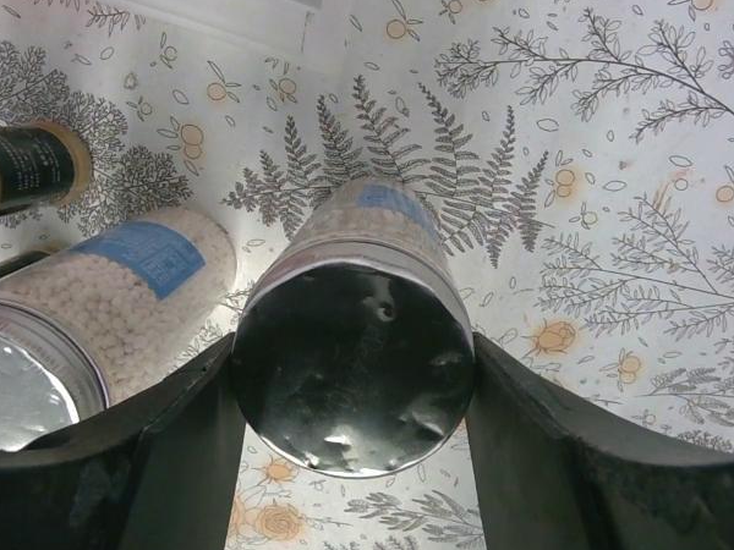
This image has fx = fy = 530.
What's the camera depth reading for point x=482, y=240? Use centimetres. Digits only. -> 26.8
I'm trying to figure out if point x=109, y=271 or point x=651, y=80 is closer to the camera. Which? -> point x=109, y=271
Is point x=578, y=380 nearer the camera than point x=458, y=124, or is it the reverse? -> point x=458, y=124
Need depth of point x=362, y=308 from the camera. Use centimetres. Digits only. -> 11.5
Point x=458, y=124 and point x=651, y=80: distance? Use centimetres. Digits only. -> 9.0
Point x=568, y=147 — depth? Use centimetres. Digits only. -> 25.3
